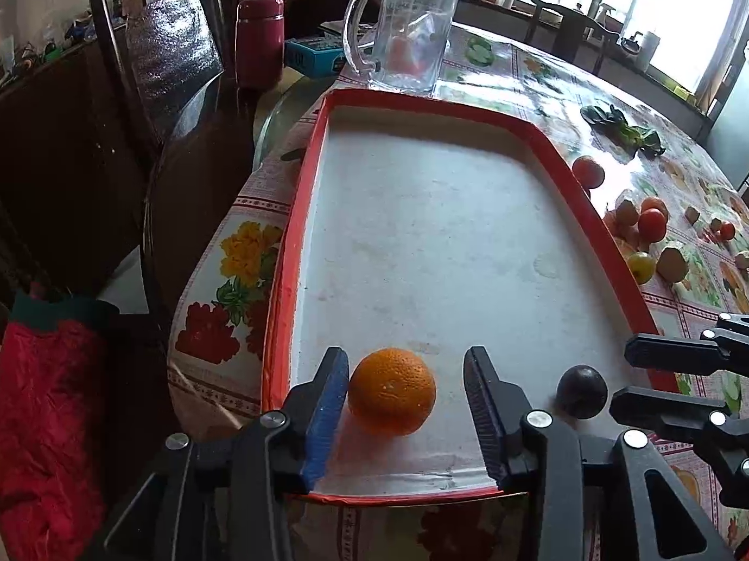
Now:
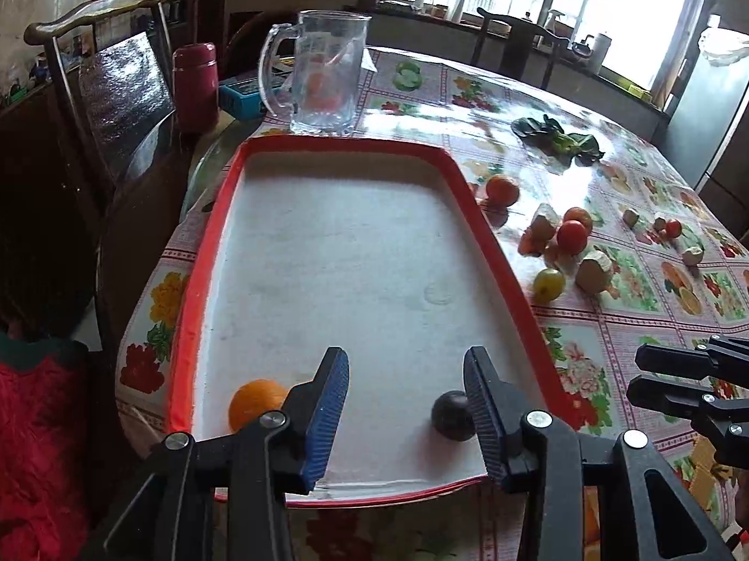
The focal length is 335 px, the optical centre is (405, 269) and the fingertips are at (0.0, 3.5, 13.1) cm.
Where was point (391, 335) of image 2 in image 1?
[507, 306]
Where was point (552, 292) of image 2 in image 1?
[643, 276]
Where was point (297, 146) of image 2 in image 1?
[386, 103]
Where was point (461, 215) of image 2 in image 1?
[556, 190]
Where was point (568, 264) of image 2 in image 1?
[648, 252]
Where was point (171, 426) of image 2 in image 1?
[265, 399]
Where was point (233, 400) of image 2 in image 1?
[357, 370]
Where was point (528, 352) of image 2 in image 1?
[634, 331]
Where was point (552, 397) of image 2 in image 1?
[657, 379]
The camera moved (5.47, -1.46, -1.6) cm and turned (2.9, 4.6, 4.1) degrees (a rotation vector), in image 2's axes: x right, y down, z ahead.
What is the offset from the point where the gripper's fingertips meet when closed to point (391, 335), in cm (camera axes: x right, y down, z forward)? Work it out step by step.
In image 1: (507, 306)
Lens distortion: small
Without the rotation = (507, 306) rotated by (-2.9, -4.6, -4.1) degrees = (482, 316)
Disparity in x = 482 − 391 = 91 px
Pixels from centre = 482 − 405 = 77 px
Depth = (focal length × move right − pixels from centre × move ahead) ÷ disparity = (335 × 5.47 − 77 × (-1.6)) ÷ 91 = (1832.45 − (-123.2)) ÷ 91 = 1955.65 ÷ 91 = 21.5 cm
Right of the camera = (x − centre x) × depth ÷ focal length = (391 − 405) × 21.5 ÷ 335 = -0.9 cm
Down from the camera = (y − centre y) × depth ÷ focal length = (335 − 269) × 21.5 ÷ 335 = 4.2 cm
Offset = (right, down, depth) − fingertips = (-0.9, 4.2, 21.5) − (0.0, 3.5, 13.1) = (-0.9, 0.7, 8.4) cm
Between the fingers? no
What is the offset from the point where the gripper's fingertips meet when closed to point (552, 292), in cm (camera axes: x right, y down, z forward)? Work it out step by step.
In image 1: (643, 276)
Lens distortion: too large to triangulate
Depth ≈ 24.5 cm
Right of the camera ≈ 11.5 cm
Down from the camera ≈ 1.8 cm
Offset = (right, down, depth) − fingertips = (11.5, 1.8, 24.5) − (0.0, 3.5, 13.1) = (11.5, -1.7, 11.4) cm
Between the fingers? no
